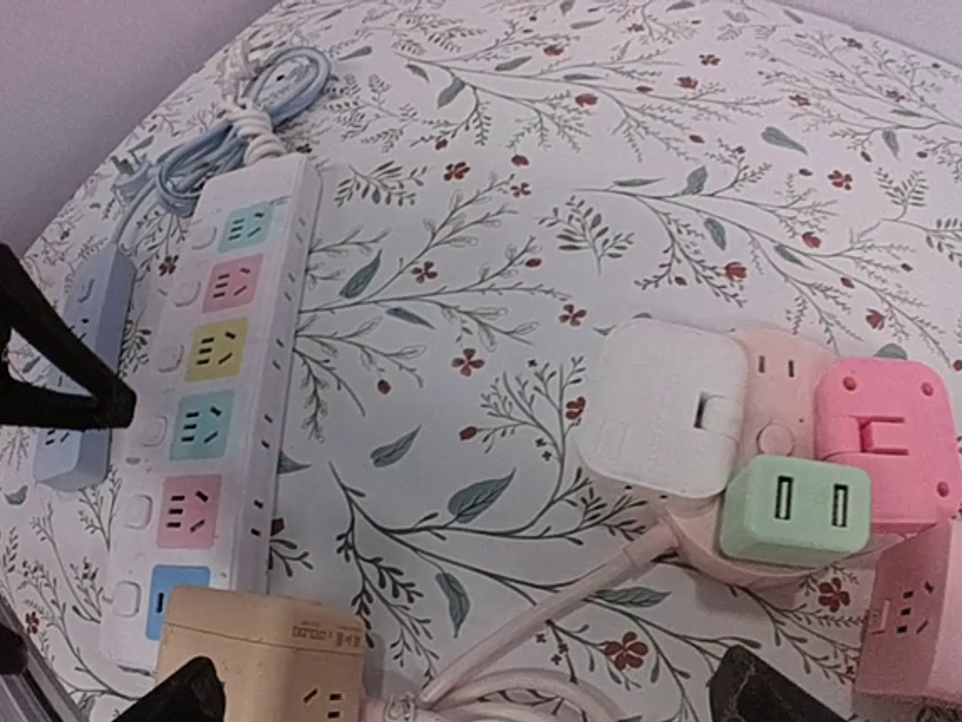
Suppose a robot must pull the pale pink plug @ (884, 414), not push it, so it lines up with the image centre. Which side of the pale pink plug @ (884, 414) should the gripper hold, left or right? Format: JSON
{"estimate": "left"}
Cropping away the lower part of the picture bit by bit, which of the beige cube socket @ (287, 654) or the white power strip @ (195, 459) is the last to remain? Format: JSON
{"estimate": "the white power strip"}
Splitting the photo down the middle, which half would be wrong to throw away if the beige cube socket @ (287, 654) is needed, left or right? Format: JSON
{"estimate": "left"}
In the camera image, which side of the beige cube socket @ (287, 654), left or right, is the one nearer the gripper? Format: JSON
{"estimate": "right"}
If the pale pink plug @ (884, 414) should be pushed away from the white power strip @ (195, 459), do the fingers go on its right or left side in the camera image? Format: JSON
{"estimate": "left"}
